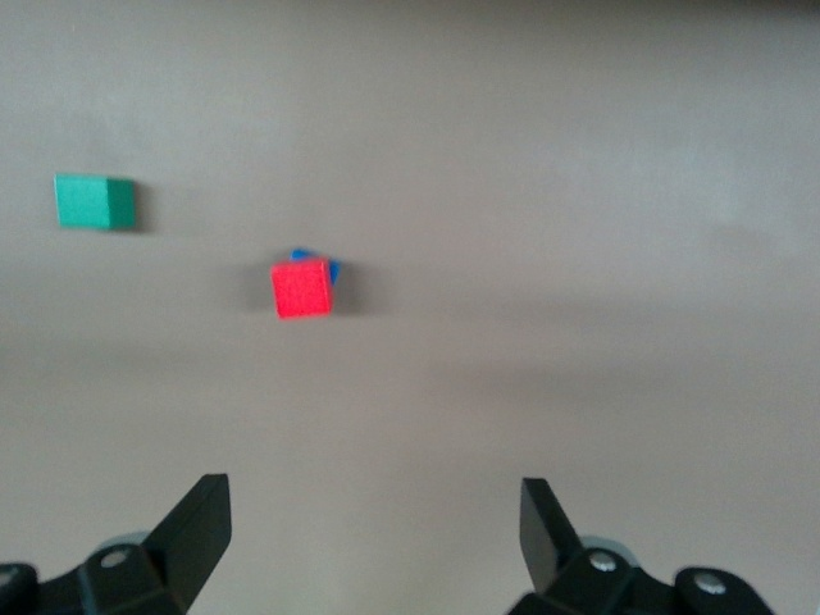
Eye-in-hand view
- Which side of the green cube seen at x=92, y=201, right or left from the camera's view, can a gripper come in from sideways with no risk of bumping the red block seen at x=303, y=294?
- left
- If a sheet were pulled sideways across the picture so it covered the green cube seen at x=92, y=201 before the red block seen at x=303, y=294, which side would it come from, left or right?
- left
